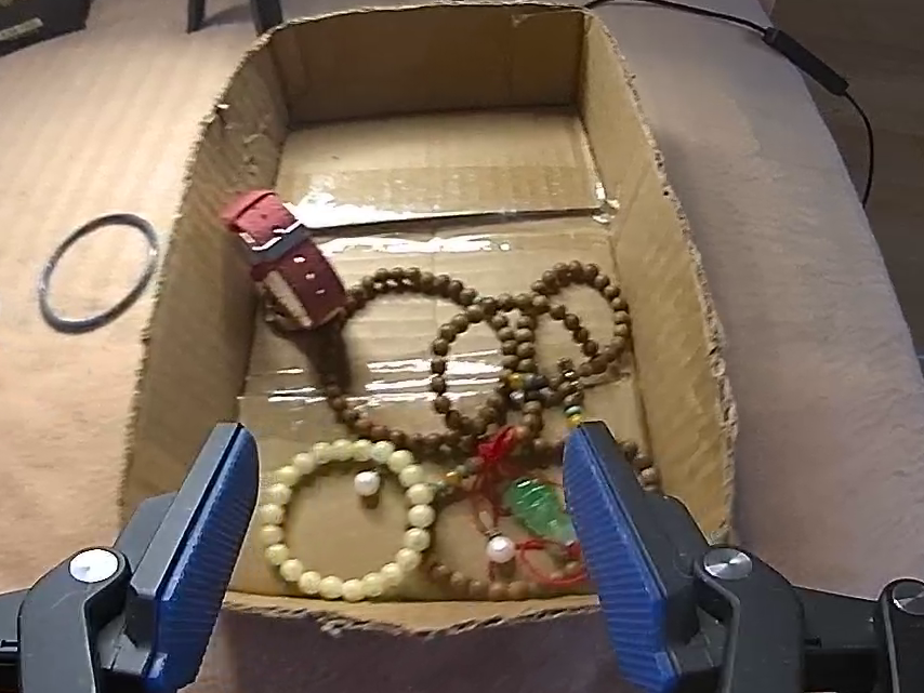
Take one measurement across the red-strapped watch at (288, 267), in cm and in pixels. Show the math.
Real span: about 5.8 cm
Edge pixels: (240, 194), (326, 323)
Span in pixels = sqrt((326 - 240)^2 + (323 - 194)^2) = 155 px
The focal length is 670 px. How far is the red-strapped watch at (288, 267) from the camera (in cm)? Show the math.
Distance = focal length * real span / span in pixels = 670 * 5.8 / 155 = 25.1 cm
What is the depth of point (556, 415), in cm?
23.2
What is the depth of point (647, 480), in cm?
20.8
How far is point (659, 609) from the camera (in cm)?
6.9
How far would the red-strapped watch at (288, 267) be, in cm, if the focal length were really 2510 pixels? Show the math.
Distance = focal length * real span / span in pixels = 2510 * 5.8 / 155 = 93.9 cm
